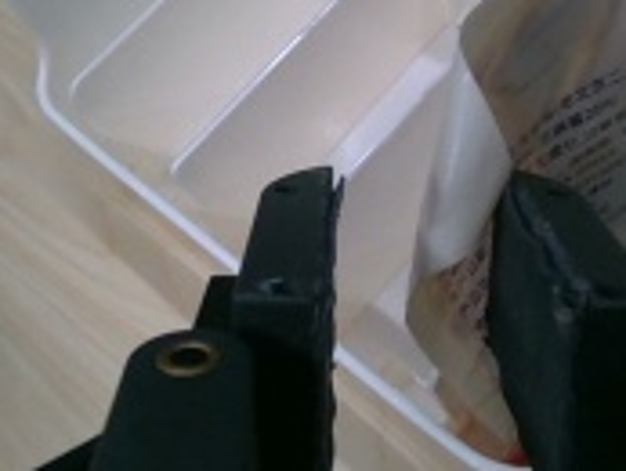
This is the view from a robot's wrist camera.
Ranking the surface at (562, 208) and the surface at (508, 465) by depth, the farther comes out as the surface at (508, 465).
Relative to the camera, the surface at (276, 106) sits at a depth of 24.8 cm.
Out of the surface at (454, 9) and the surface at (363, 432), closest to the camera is the surface at (363, 432).
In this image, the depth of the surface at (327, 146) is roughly 28.7 cm.
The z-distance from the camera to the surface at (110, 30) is 28.5 cm.
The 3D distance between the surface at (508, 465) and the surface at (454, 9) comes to 17.6 cm.
